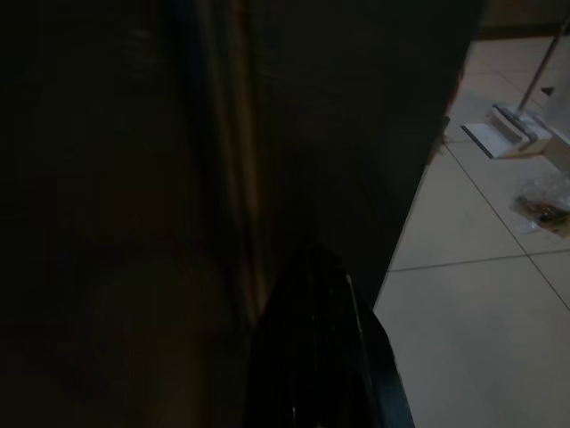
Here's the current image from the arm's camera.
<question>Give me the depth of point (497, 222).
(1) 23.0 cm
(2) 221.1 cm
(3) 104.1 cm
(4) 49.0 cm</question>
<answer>3</answer>
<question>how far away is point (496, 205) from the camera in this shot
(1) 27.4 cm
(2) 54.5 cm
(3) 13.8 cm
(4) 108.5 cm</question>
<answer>4</answer>
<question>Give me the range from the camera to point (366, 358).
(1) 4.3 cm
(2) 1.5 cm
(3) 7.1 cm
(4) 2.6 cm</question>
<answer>3</answer>
